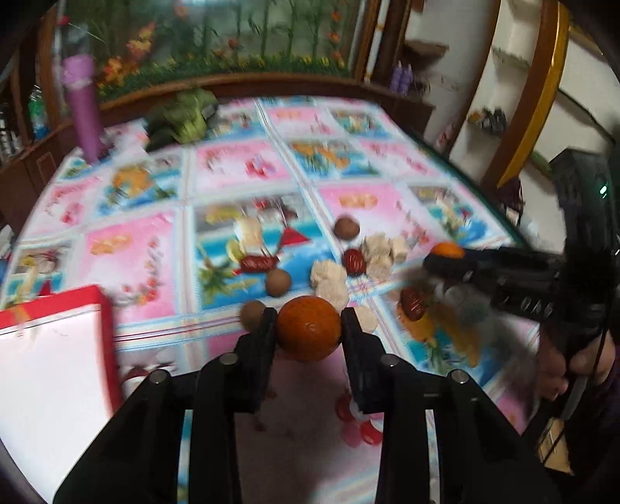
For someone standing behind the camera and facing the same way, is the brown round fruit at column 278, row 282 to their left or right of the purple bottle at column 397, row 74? left
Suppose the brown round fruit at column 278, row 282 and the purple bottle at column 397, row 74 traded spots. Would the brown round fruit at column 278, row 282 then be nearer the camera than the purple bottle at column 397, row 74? no
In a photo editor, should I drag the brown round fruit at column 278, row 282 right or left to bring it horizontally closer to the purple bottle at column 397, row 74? right
